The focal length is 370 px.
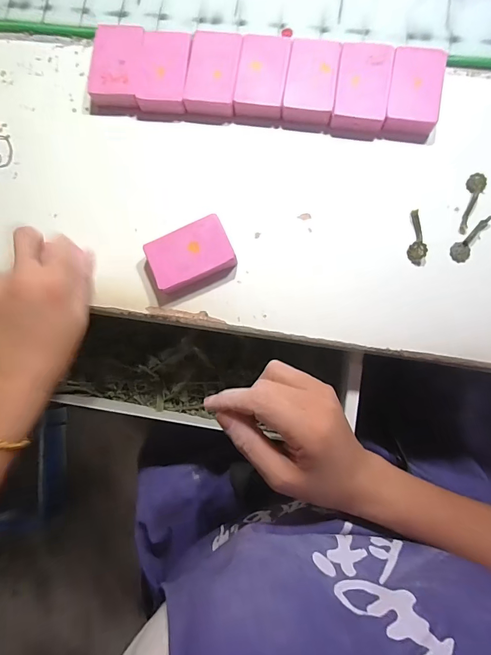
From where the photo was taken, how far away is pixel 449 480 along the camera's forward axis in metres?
0.398

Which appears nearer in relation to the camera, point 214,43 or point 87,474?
point 214,43

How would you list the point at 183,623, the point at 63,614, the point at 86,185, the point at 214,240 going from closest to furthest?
the point at 183,623, the point at 214,240, the point at 86,185, the point at 63,614

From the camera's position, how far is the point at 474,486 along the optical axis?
0.389 metres

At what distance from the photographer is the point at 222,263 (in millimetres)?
312

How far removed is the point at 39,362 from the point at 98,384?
155 mm

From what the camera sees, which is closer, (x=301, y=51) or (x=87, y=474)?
(x=301, y=51)

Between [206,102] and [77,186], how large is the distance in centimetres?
14.1

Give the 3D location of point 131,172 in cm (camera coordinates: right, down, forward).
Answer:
(-10.7, -14.4, 34.6)

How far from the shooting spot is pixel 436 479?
401 millimetres

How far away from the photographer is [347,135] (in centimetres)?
33.6

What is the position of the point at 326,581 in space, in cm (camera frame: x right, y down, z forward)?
(4.9, 15.5, 22.6)

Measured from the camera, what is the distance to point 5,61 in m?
0.365

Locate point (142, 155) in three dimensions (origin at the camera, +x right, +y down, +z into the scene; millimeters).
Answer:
(-96, -161, 346)

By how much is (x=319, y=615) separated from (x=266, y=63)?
0.410 meters

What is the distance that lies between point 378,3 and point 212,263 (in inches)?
11.32

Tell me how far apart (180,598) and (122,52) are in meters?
0.435

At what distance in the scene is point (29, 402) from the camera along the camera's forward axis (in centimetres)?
26.5

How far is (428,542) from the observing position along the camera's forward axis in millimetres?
272

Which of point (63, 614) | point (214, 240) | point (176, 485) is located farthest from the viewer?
point (63, 614)

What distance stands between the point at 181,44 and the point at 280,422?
1.120 feet

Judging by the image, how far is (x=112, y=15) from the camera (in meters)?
0.356

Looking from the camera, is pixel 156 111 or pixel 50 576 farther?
pixel 50 576
